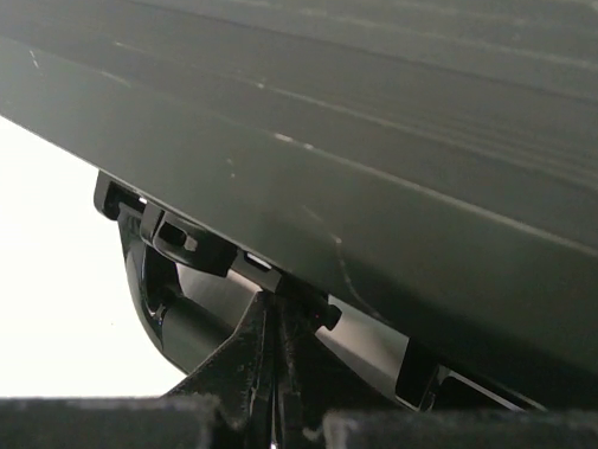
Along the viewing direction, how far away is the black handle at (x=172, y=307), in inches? About 7.2 in.
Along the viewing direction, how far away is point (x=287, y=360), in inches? About 3.6 in.
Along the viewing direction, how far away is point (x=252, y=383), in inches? About 3.2 in.
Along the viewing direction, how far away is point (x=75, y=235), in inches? About 9.6 in.
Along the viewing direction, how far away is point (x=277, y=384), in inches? About 3.3 in.
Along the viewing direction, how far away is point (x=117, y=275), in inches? About 8.8 in.
